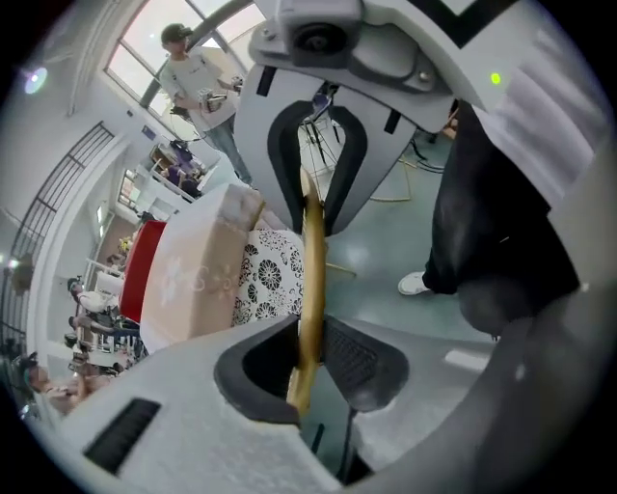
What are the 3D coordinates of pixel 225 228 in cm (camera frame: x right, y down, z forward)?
(-22.6, -4.4, 36.0)

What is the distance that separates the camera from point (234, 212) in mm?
395

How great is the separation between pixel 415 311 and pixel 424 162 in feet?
3.442

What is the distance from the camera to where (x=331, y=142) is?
1361 millimetres

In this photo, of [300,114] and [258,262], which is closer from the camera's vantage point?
[300,114]

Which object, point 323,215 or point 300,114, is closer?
point 300,114

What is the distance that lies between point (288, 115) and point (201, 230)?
40.8 centimetres

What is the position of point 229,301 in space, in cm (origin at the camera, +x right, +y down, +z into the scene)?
(-21.1, 15.2, 34.6)

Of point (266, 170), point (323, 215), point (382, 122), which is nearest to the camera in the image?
point (382, 122)

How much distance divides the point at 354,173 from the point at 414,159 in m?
1.288

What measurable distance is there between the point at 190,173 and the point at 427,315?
4829 mm

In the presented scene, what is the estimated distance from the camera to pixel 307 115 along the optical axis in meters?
0.068

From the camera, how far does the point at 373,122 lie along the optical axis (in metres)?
0.060

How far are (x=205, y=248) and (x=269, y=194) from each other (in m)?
0.310

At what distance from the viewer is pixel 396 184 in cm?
87.1

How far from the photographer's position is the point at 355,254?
807 millimetres

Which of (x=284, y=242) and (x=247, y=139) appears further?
(x=284, y=242)

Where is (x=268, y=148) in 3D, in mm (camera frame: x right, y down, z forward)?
(-24, -57, 75)

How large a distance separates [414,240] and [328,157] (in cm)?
107.0

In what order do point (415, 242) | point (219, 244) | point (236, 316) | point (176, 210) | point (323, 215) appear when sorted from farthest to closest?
point (176, 210) → point (415, 242) → point (236, 316) → point (219, 244) → point (323, 215)

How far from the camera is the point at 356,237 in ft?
2.768

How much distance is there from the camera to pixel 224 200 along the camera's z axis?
0.365 meters

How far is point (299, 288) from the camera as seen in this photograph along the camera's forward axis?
366 mm
